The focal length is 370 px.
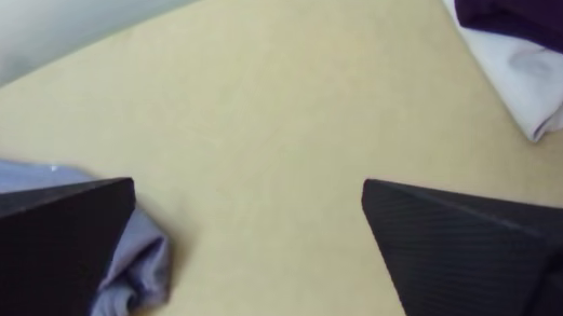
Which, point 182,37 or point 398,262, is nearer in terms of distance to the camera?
point 398,262

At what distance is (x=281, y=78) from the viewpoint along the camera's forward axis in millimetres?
315

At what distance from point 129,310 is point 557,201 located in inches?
12.64

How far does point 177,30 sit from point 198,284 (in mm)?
286

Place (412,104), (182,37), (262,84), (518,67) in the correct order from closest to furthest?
(518,67) → (412,104) → (262,84) → (182,37)

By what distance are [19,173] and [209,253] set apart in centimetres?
27.7

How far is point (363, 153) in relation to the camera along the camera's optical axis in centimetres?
25.9

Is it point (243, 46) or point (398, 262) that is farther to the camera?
point (243, 46)

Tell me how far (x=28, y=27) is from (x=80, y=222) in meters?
0.743

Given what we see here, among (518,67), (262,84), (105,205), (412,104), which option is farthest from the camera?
(262,84)

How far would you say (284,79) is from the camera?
0.313m

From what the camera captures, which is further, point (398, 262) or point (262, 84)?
point (262, 84)

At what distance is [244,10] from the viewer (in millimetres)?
372

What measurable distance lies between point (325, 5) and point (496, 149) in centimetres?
20.6

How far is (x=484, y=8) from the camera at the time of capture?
0.203 meters

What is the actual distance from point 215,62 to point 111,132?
138mm

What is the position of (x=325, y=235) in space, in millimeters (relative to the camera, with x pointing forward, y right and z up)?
(246, 30, -53)

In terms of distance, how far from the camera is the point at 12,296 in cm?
5.1

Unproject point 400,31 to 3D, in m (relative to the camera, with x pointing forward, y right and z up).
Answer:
(0.287, 0.101, 0.102)

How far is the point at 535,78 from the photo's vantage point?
20.3cm

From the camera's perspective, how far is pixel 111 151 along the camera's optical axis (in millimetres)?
358

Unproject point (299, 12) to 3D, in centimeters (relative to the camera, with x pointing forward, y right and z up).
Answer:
(33.8, 1.9, 14.0)

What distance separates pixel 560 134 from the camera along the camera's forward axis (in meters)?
0.204
